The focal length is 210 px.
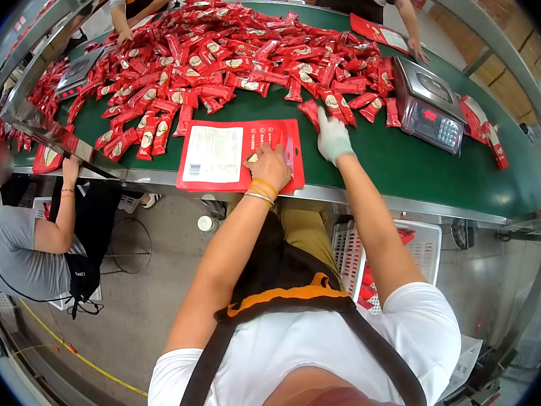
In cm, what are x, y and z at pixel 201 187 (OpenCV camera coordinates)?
(-16.9, -3.9, 49.1)

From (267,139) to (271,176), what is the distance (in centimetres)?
16.2

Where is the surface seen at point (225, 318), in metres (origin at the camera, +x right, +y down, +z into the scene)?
(-0.066, 0.173, 0.271)

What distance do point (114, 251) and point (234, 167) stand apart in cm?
117.5

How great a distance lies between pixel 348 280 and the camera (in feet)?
2.671

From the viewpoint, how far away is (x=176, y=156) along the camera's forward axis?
528mm

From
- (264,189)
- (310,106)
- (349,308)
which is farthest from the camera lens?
(310,106)

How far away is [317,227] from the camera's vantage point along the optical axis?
2.005 ft

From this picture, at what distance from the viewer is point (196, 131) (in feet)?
1.709

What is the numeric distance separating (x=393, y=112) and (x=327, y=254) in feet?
1.670

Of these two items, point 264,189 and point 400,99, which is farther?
point 400,99

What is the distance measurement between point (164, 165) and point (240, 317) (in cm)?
44.9

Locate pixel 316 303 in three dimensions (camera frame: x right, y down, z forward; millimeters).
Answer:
(68, 148, 275)

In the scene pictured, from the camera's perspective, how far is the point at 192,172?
0.497 meters

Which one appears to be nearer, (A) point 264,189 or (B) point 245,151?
(A) point 264,189

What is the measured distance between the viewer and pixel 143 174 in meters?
0.509

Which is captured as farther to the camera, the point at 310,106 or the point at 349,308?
the point at 310,106

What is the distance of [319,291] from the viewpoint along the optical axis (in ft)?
1.027

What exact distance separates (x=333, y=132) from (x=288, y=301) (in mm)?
388

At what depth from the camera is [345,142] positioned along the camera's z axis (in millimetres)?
468

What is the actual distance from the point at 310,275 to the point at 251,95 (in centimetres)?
54.2

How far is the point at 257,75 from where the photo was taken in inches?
20.66

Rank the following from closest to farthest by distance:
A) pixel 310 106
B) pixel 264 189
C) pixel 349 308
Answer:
pixel 349 308, pixel 264 189, pixel 310 106
